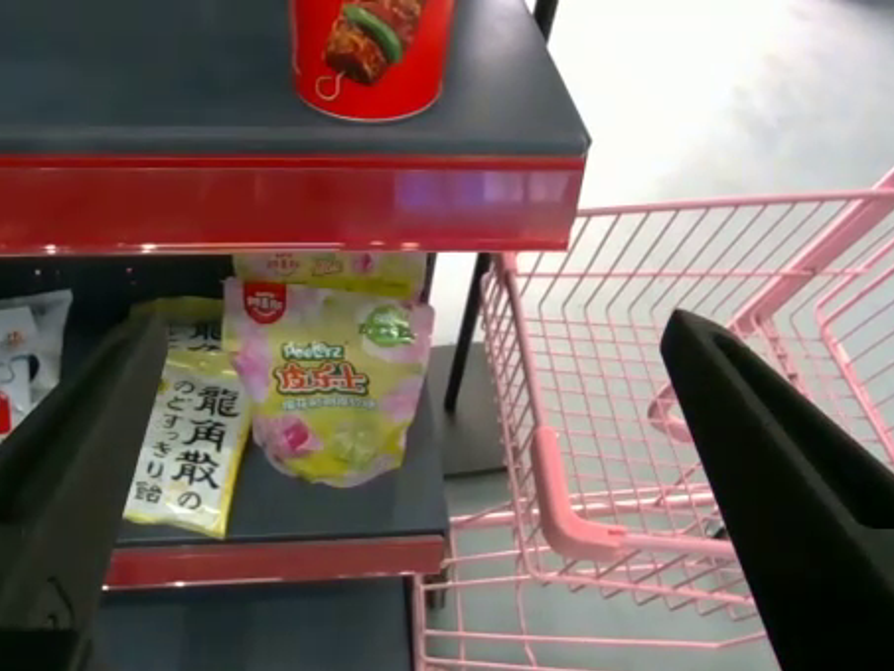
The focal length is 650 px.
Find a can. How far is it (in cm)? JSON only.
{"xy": [370, 42], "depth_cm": 24.6}
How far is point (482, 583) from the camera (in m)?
1.018
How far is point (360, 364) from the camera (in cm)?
52.8
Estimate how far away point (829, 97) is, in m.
2.218
